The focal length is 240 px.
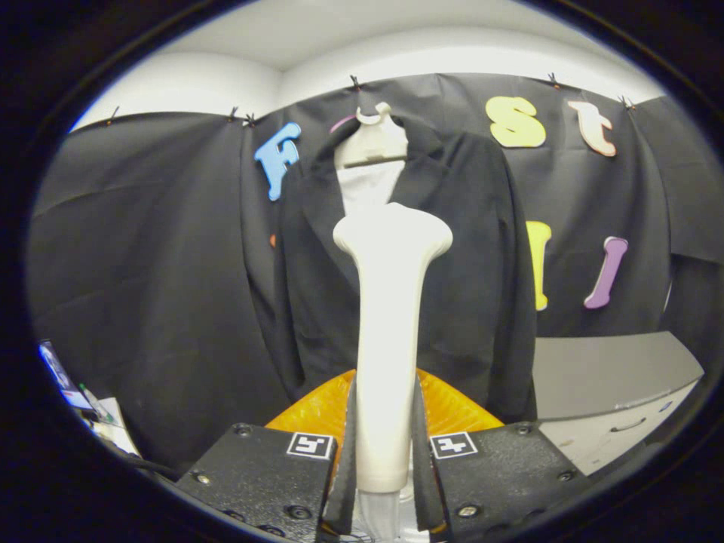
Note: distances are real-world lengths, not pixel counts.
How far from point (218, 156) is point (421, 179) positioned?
96.6 cm

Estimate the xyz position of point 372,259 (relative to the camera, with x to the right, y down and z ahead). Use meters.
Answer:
(0.006, -0.008, 0.143)

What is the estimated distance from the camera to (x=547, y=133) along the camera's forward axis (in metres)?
0.479

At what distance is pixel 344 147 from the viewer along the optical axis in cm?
38.7

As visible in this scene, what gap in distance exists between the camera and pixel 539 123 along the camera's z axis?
0.478 meters

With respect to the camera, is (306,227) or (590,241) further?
(590,241)

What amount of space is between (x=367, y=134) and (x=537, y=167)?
0.557 meters

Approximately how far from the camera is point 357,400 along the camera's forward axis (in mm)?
104

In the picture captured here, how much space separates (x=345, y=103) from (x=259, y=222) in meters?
0.675

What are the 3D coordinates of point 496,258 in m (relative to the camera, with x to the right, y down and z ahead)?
(0.181, -0.021, 0.292)

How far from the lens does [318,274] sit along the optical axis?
39.2 cm

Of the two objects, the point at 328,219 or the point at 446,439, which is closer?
the point at 446,439

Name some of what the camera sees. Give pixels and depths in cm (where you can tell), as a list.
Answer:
- white shirt (368,188): 36.4 cm
- garment steamer (388,332): 12.1 cm
- grey cabinet (608,378)
- jacket (464,274): 30.2 cm
- white hanger (374,140)

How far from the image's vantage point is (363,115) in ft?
1.181

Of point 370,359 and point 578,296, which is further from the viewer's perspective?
point 578,296

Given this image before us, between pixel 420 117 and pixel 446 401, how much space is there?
0.890 metres

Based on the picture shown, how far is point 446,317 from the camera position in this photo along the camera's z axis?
311 millimetres

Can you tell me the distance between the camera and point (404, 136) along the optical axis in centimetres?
34.2
